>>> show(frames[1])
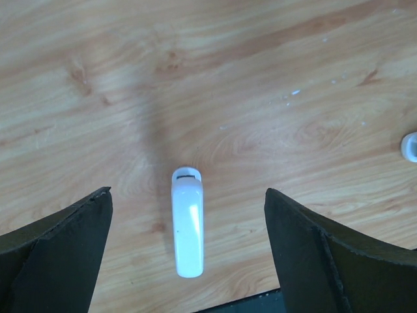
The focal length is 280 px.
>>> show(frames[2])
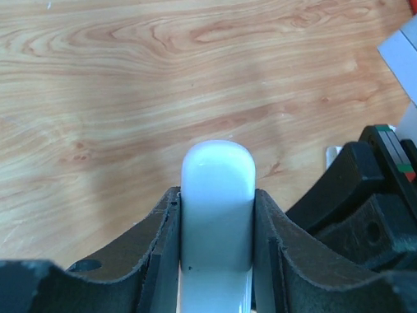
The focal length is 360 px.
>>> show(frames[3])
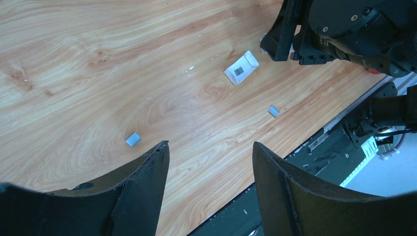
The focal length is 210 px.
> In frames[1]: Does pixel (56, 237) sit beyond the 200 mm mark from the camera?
No.
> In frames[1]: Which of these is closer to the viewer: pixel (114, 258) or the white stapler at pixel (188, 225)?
The white stapler at pixel (188, 225).
